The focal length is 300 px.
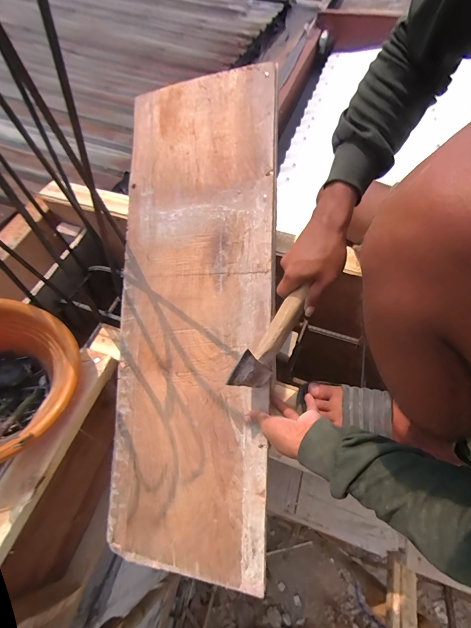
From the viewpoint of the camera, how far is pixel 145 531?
52.4 cm

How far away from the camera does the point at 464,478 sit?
0.282m

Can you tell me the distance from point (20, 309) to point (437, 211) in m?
0.601

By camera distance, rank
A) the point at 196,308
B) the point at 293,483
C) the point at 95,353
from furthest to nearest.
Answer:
the point at 293,483 → the point at 95,353 → the point at 196,308

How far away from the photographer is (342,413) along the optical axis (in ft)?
1.605

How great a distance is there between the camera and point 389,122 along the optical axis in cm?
36.1

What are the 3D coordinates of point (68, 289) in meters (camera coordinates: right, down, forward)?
(-0.396, -0.058, 0.705)

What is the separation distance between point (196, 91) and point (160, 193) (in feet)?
0.683

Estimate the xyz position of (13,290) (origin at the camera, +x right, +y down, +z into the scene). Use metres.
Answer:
(-0.513, -0.054, 0.689)

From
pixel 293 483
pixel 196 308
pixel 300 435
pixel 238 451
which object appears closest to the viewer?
pixel 300 435

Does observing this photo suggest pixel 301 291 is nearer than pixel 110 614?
Yes

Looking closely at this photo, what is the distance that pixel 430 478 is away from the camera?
0.293 metres

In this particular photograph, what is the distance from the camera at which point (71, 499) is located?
70.4cm

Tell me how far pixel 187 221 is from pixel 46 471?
489mm

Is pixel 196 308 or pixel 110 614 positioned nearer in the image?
pixel 196 308

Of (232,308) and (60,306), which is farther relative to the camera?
(60,306)

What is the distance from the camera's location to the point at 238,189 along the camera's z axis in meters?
0.539

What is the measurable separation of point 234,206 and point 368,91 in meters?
0.252

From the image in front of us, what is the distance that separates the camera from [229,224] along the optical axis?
21.10 inches

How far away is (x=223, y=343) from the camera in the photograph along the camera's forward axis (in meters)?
0.513

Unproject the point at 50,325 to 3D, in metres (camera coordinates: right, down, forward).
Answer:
(-0.331, 0.020, 0.535)

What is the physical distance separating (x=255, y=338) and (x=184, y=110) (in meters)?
0.469

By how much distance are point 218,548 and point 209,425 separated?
0.190 meters
